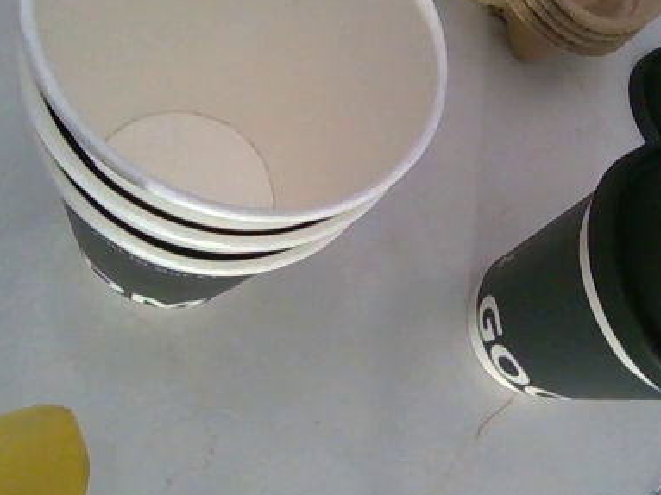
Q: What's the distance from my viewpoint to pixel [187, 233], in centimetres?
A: 14.0 cm, roughly.
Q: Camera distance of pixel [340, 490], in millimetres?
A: 260 mm, roughly.
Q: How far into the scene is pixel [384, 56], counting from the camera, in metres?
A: About 0.169 m from the camera.
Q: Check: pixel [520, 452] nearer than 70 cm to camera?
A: yes
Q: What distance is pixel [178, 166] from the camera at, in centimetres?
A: Looks like 23.3 cm.
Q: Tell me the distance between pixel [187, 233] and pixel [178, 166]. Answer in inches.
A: approx 3.9 in
